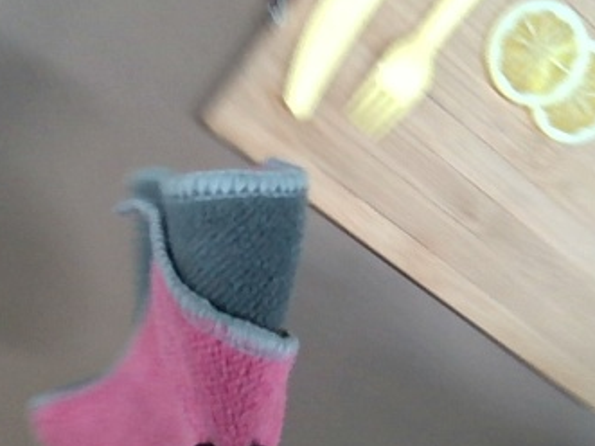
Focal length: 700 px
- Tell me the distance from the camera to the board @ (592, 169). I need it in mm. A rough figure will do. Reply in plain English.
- 425 millimetres.
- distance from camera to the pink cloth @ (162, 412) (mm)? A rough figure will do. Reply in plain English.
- I'd say 174 millimetres.
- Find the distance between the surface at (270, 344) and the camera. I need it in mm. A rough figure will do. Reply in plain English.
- I'd estimate 153 millimetres.
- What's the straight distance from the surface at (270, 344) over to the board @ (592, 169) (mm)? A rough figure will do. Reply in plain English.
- About 333 millimetres, straight-line.
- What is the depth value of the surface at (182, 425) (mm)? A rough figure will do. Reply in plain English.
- Estimated at 166 millimetres.
